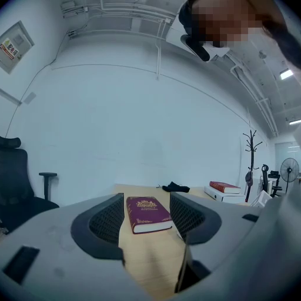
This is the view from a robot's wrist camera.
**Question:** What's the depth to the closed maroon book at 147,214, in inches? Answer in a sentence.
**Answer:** The camera is separated from the closed maroon book at 147,214 by 11.8 in.

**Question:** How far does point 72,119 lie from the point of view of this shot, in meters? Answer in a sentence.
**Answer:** Point 72,119 appears at a camera distance of 0.663 m.

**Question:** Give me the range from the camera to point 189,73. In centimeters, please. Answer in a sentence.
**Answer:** Point 189,73 appears at a camera distance of 108.7 cm.

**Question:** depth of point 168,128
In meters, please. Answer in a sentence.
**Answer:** From the lens, point 168,128 is about 0.907 m away.

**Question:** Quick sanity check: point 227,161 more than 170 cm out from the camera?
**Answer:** No

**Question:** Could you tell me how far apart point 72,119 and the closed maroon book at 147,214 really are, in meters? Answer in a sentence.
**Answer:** Measured point to point, point 72,119 and the closed maroon book at 147,214 are 1.011 m apart.

